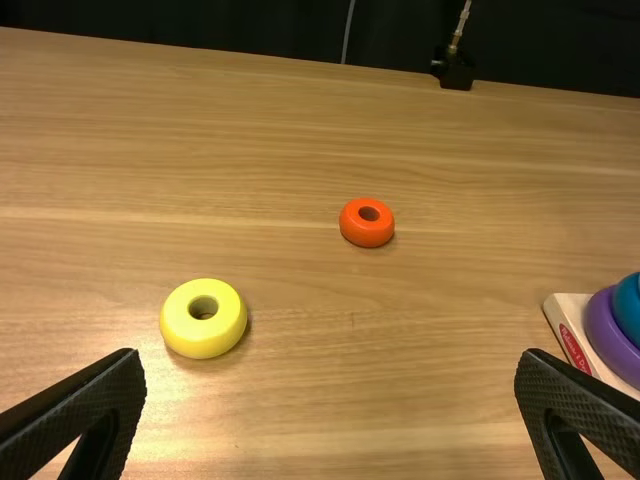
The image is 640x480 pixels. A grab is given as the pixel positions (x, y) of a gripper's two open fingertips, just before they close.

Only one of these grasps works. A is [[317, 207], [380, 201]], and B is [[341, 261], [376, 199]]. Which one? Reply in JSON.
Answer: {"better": "B", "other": "slips"}

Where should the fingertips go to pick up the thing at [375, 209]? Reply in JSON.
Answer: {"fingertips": [[325, 218], [405, 240]]}

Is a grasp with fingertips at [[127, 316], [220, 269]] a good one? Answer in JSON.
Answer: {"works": false, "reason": "slips"}

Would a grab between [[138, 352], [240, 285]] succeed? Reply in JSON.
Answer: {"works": true}

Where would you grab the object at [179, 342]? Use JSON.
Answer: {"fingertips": [[142, 338], [263, 315]]}

